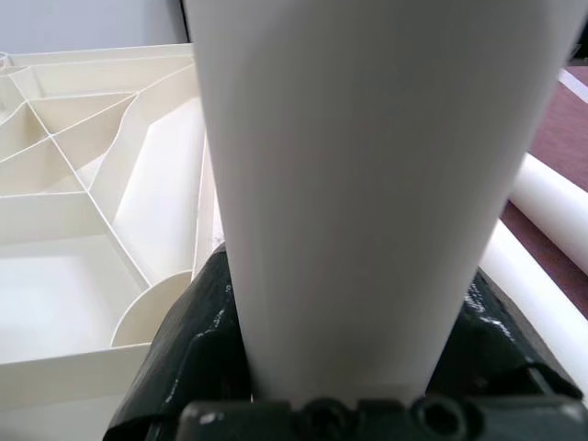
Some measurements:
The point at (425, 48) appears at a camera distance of 4.0 cm.
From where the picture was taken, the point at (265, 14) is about 4.0 cm away.
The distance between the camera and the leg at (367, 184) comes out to 4.8 cm.
